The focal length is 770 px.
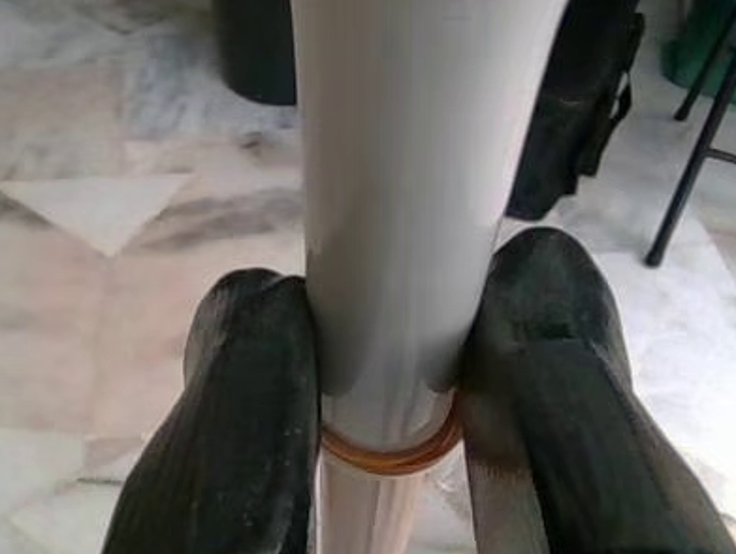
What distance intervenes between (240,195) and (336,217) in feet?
3.457

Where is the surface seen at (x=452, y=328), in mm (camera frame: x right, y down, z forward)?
(9, 6, 85)

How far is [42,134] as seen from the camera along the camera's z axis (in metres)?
1.139

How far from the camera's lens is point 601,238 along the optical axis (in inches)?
44.76

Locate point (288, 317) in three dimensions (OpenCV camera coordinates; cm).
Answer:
(-0.9, 0.4, 8.3)

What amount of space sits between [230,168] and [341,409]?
107.9 centimetres

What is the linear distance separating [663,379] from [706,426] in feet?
0.244

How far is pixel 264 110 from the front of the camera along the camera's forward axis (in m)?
1.242

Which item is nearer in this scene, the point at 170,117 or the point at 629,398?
the point at 629,398

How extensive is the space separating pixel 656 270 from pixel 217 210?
24.99 inches

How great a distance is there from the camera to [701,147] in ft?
3.445

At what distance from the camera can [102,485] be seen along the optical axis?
0.803 m

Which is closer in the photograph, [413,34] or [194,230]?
[413,34]

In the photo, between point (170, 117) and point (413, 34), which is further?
point (170, 117)

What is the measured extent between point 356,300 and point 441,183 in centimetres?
1.9

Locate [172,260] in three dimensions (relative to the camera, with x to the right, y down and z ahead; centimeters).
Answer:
(-26.4, -2.1, 100.9)

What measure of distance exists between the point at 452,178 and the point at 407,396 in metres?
0.034

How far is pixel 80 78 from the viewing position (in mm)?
1243

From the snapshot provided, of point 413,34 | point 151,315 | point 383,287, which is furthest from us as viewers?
point 151,315

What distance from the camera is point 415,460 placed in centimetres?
10.7

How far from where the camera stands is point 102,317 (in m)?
0.936

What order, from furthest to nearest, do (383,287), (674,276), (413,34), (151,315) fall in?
1. (674,276)
2. (151,315)
3. (383,287)
4. (413,34)

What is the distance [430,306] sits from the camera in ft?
0.268
